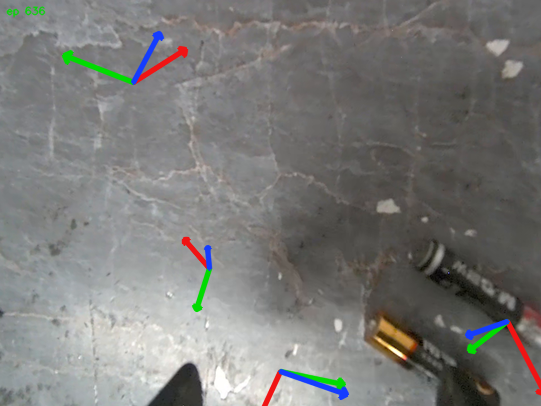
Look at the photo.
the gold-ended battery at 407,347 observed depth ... 12 centimetres.
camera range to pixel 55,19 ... 12 centimetres.
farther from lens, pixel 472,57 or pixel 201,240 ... Pixel 201,240.
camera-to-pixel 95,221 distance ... 13 centimetres.
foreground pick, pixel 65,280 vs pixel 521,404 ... Pixel 521,404.
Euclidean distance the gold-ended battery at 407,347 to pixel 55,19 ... 14 centimetres.
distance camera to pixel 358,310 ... 12 centimetres.
